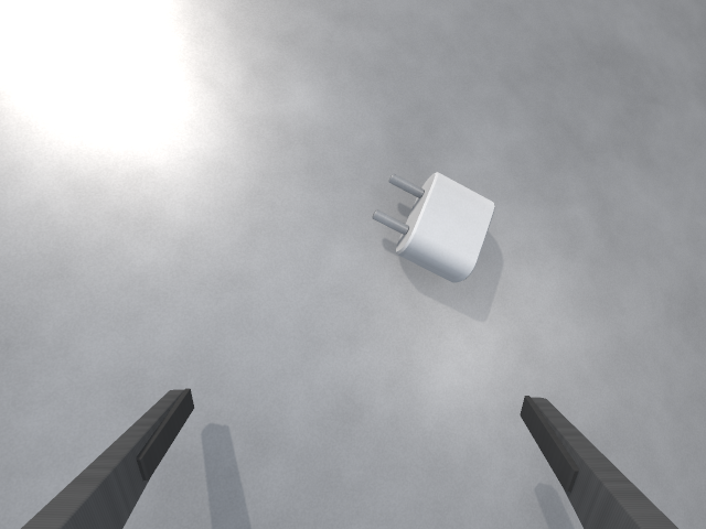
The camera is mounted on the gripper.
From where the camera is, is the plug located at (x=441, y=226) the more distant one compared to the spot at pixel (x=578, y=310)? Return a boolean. false
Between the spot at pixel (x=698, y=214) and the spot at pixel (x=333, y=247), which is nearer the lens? spot at pixel (x=333, y=247)
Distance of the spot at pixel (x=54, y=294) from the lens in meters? 0.113
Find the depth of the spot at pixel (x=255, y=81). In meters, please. 0.146
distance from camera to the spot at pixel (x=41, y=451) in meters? 0.104
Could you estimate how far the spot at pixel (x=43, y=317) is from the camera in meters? 0.111
